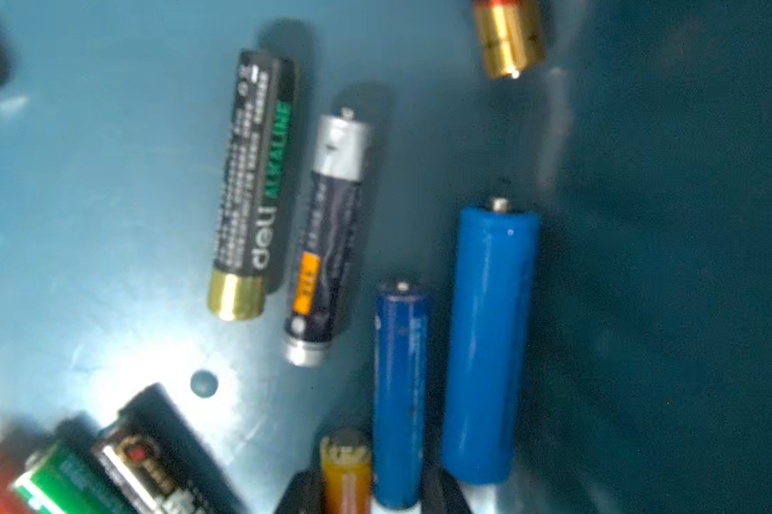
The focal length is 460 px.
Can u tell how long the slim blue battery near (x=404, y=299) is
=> 42 mm
